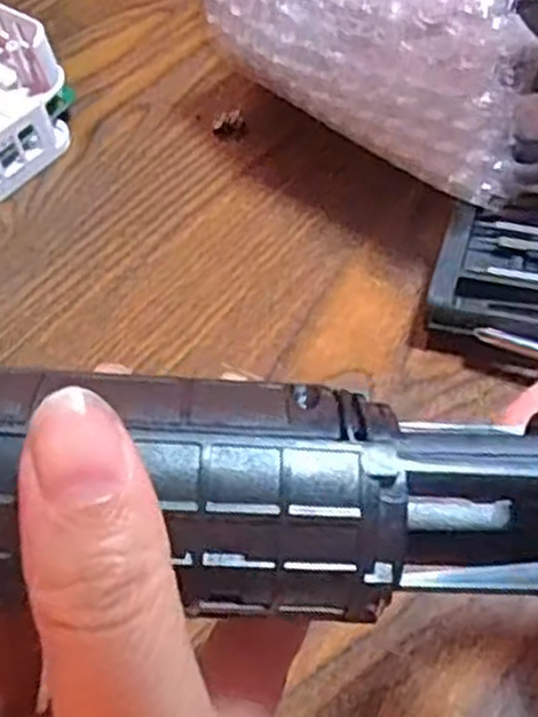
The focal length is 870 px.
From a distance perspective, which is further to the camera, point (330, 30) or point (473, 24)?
point (330, 30)

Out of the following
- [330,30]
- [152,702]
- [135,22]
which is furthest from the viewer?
[135,22]

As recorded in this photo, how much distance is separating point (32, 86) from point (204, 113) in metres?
0.072

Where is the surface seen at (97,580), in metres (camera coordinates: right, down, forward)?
(-0.021, 0.026, 0.110)

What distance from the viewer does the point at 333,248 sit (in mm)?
310

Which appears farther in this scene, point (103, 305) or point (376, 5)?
point (103, 305)

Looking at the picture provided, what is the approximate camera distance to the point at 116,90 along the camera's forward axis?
0.387m

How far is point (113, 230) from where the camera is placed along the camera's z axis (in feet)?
1.084

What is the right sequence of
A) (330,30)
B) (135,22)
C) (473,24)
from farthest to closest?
1. (135,22)
2. (330,30)
3. (473,24)

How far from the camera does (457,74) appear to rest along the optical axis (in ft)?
0.849

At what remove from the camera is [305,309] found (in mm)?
297

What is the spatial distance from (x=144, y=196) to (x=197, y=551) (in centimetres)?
23.8

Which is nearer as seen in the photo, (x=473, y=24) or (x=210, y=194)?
(x=473, y=24)

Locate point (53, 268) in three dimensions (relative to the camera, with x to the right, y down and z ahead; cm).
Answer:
(-8.0, -3.4, 32.2)

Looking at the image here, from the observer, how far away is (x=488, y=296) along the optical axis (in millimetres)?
278

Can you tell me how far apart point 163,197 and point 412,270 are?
0.346 feet

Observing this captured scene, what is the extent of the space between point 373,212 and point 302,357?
0.069 metres

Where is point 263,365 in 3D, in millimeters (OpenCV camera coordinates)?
(-2, 2, 285)

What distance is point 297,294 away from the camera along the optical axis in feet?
0.988

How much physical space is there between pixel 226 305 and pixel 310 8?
106mm

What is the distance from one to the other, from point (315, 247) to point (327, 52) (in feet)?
0.227

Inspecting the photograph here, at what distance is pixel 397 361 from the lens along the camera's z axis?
279 mm

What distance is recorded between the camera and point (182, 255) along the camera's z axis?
12.53 inches
